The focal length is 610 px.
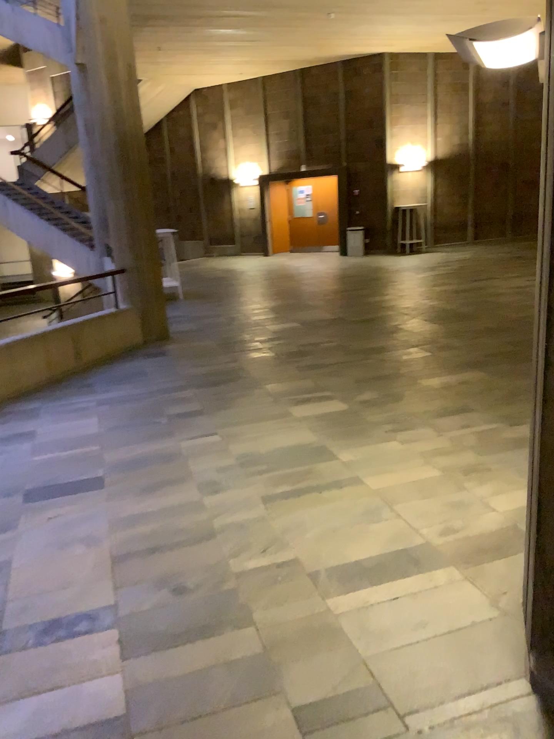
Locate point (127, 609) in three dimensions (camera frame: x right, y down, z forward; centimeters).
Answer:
(-61, 101, 250)

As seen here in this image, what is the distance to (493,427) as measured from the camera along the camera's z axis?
412 cm

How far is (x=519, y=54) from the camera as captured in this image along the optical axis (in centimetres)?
282

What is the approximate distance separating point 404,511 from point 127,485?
5.31 ft

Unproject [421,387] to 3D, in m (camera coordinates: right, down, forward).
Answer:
(1.18, 0.21, 4.97)

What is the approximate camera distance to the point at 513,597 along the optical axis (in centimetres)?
241

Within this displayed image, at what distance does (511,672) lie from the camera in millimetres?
2047

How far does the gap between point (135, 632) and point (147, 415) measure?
2.57 meters

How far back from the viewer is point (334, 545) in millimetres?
2861

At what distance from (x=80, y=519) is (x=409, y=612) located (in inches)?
70.8

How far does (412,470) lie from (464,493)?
39cm

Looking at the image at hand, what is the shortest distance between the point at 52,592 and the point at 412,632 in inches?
60.0

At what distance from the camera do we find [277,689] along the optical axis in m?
2.04

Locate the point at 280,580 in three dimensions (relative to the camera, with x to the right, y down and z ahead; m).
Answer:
(0.02, 0.94, 2.63)

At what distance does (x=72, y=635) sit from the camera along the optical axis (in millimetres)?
2375

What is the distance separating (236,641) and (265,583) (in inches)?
14.3

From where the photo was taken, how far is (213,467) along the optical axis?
3.79 m

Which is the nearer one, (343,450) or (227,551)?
(227,551)

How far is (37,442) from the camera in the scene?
4430mm
